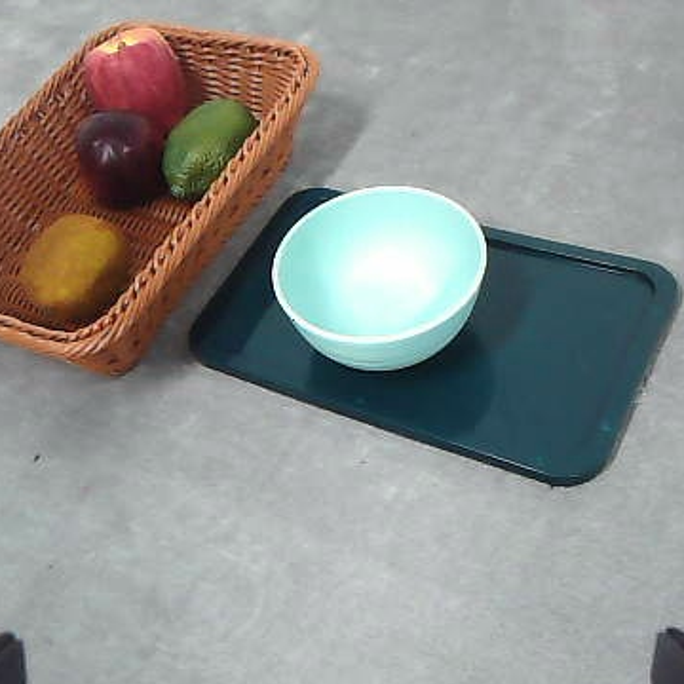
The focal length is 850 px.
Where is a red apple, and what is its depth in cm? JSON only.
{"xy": [137, 78], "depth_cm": 59.0}
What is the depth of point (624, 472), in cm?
44.9
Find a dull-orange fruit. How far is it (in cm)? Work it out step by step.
Location: (73, 263)
Edge pixels: (36, 305), (116, 226)
Apparent size = √((116 - 36)² + (305 - 226)²) = 112 px
Actual size ≈ 6.9 cm
Distance = focal length × actual size / apparent size = 850 × 6.9 / 112 = 52.4 cm
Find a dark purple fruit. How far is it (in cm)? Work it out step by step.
Location: (118, 154)
Edge pixels: (81, 161), (160, 157)
Apparent size = √((160 - 81)² + (161 - 157)²) = 79 px
Actual size ≈ 5.3 cm
Distance = focal length × actual size / apparent size = 850 × 5.3 / 79 = 57.0 cm
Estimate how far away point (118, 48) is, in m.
0.595
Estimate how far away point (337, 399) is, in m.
0.499
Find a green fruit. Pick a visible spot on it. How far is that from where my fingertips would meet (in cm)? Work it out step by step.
Where the fingertips would meet: at (345, 659), depth ≈ 12.3 cm
Green fruit: at (206, 145), depth ≈ 56.0 cm
Forward = object depth - fingertip depth = 56.0 - 12.3 = 43.7 cm
Right of the fingertips ≈ -8.7 cm
Down from the fingertips ≈ -23.1 cm
Straight-line distance = √(forward² + right² + down²) = √(43.7² + (-8.7)² + (-23.1)²) = 50.2 cm
